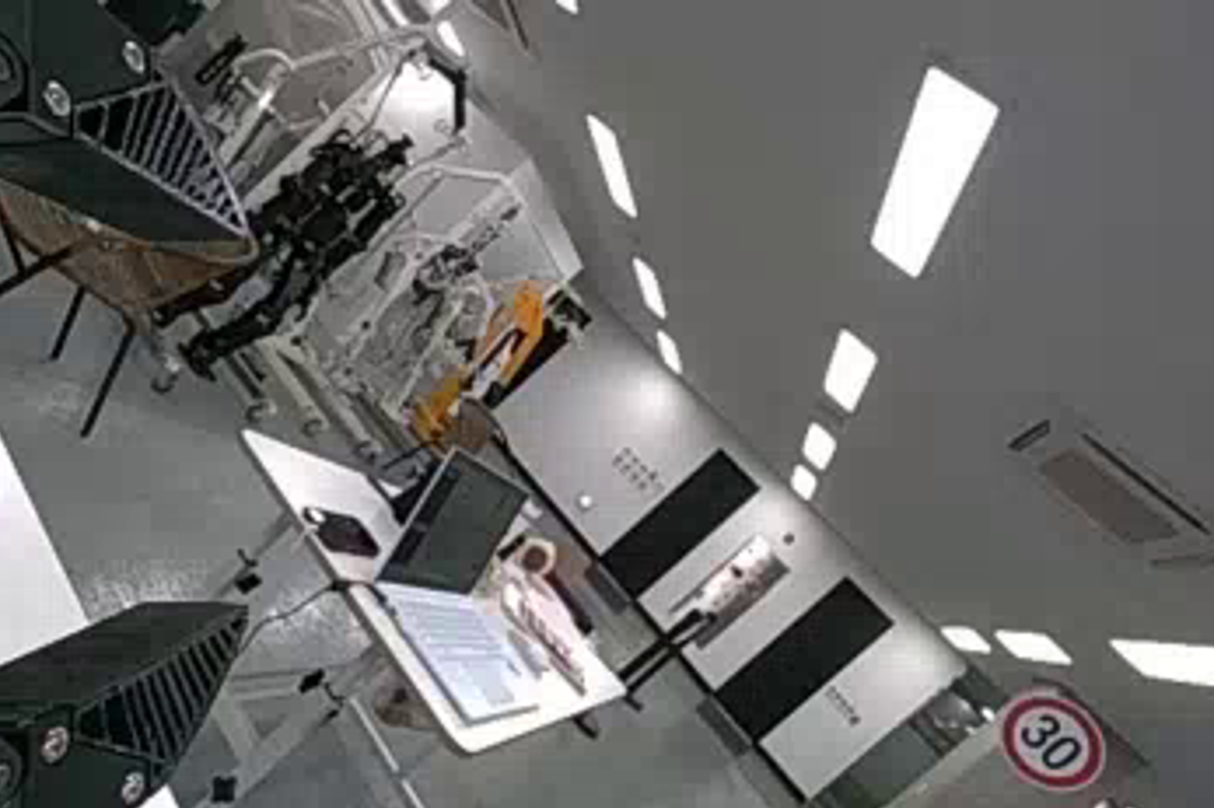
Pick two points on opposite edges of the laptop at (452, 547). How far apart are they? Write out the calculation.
Physical size ~ 35.6 cm
Edge pixels: (448, 456), (461, 711)
Size in the image = sqrt((461 - 448)**2 + (711 - 456)**2) = 255 px
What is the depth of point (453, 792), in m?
2.45
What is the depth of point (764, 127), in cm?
372.8
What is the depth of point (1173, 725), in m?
5.07
